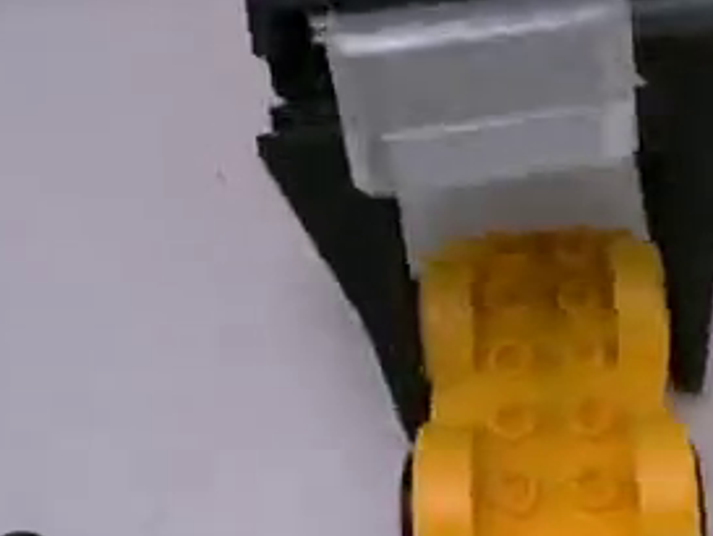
**Question:** depth of the spot at column 364, row 359
(in cm)
**Answer:** about 26.1 cm

**Question:** What distance is the spot at column 285, row 236 from the camera at? (in cm)
**Answer:** about 28.7 cm

**Question:** The spot at column 557, row 521 — depth? (in cm)
**Answer:** about 20.2 cm

**Question:** The spot at column 199, row 301 nearer to the lens than the spot at column 677, row 116?
**Answer:** no

